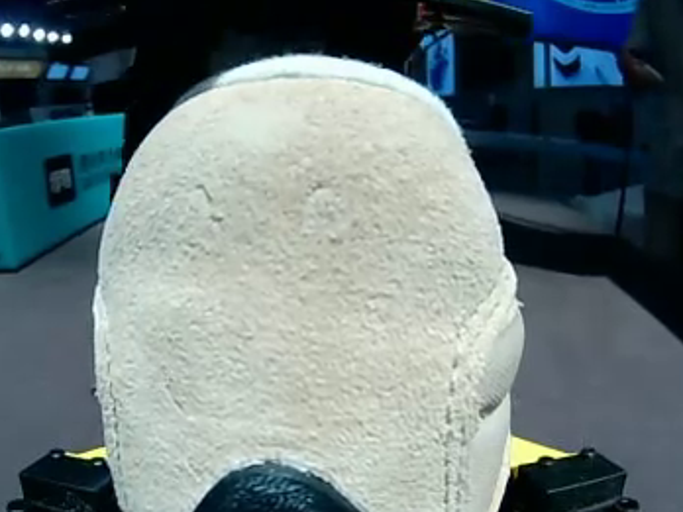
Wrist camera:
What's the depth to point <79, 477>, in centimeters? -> 5.9 centimeters
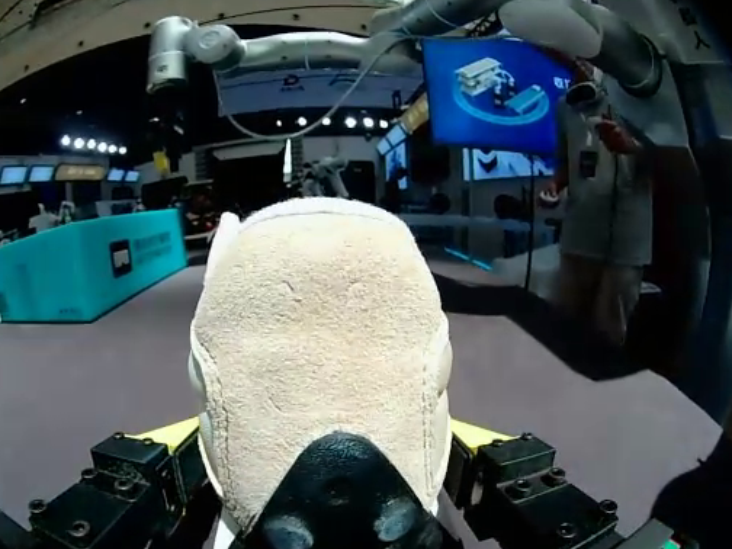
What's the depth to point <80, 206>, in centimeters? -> 376.0 centimeters
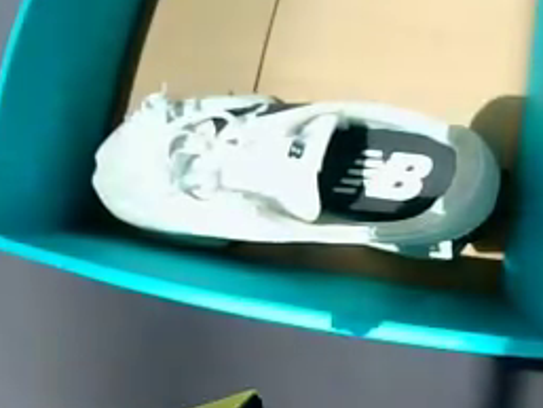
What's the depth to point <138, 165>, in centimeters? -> 28.6 centimeters
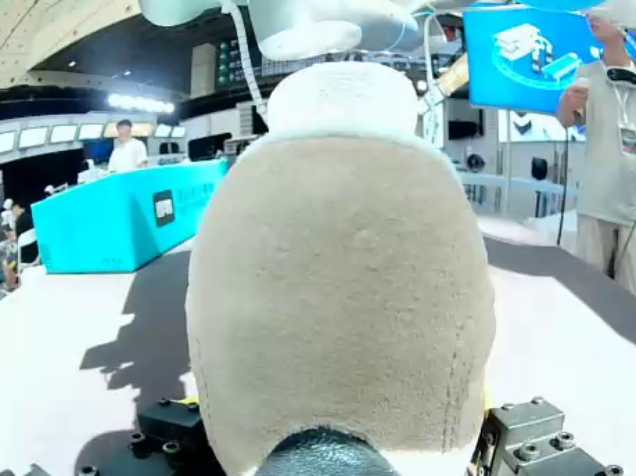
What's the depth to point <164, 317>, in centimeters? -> 23.4 centimeters
